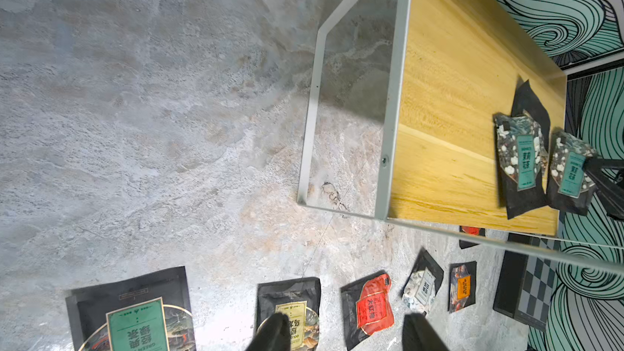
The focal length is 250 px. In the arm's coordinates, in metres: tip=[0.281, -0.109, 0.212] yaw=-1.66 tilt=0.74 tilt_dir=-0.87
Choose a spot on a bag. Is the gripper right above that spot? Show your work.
Bag: pixel (140, 309)
Spot straight below the gripper: (241, 240)
Offset right in the picture: about -0.084 m
Offset up in the picture: about -0.049 m
Picture right, in the arm's axes = (cos(yaw), sin(yaw)) = (cos(-1.66), sin(-1.66)) = (-0.089, -0.996)
Picture up, in the arm's axes = (-sin(yaw), cos(yaw)) = (0.996, -0.089)
Move = offset right * picture right + offset up * picture up = -0.084 * (-0.089, -0.996) + (-0.049) * (0.996, -0.089) = (-0.041, 0.088) m
Goal = tip + move = (0.281, -0.109) + (-0.041, 0.088) = (0.240, -0.021) m
Length of the move = sqrt((-0.041)^2 + 0.088^2) = 0.097 m
Lined up (within 0.02 m)? 0.097 >= 0.02, so no
